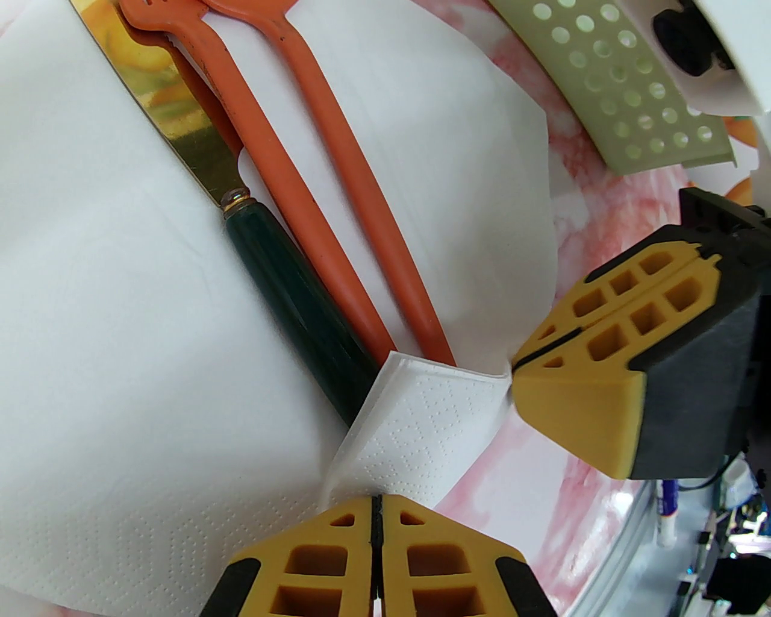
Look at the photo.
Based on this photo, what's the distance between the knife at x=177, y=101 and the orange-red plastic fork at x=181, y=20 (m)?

0.024 m

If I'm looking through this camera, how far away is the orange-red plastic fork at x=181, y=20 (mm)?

68 mm

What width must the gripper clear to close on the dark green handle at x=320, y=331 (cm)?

1.2 cm

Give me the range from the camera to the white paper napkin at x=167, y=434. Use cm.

6.9 cm

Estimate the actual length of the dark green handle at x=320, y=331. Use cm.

4.8 cm

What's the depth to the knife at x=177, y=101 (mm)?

72 mm

